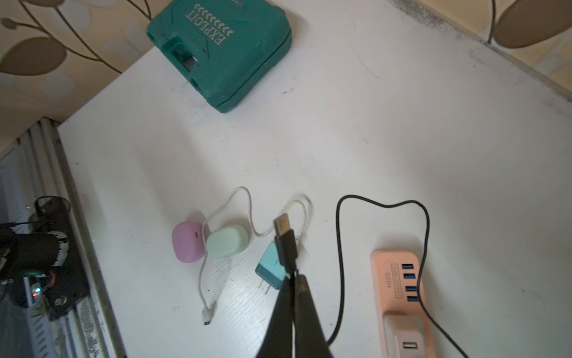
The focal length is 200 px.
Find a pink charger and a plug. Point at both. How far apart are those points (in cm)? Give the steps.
Pink charger: at (187, 236), depth ≈ 30.4 cm
Plug: at (404, 331), depth ≈ 19.4 cm
Gap in the image plane ≈ 27.2 cm
Depth gap = 30.4 − 19.4 = 11.0 cm
Straight-line distance = √(gap in the image plane² + depth gap²) = √(27.2² + 11.0²) = 29.3 cm
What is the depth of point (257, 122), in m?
0.358
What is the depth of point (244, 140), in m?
0.354
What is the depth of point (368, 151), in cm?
30.6
